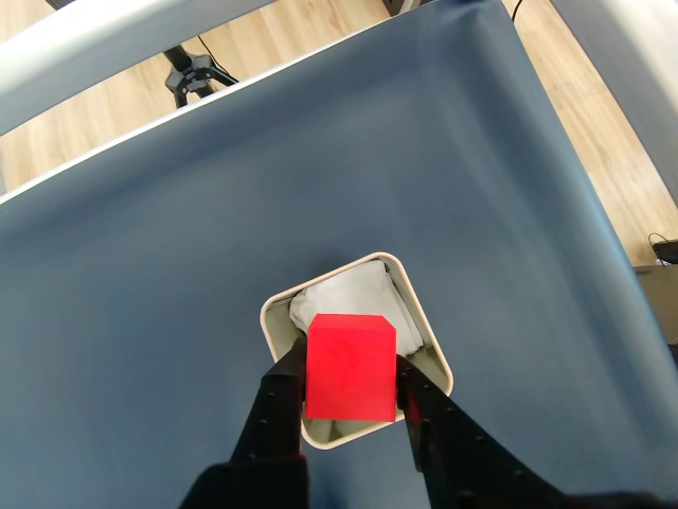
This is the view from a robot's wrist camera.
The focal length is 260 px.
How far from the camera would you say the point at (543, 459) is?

7.6 inches.

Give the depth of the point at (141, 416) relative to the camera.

8.3 inches.

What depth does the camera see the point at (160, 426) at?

8.2 inches.

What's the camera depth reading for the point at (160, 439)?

8.2 inches.

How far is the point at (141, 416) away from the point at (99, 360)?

2.3 inches.

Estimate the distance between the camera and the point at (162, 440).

8.2 inches.

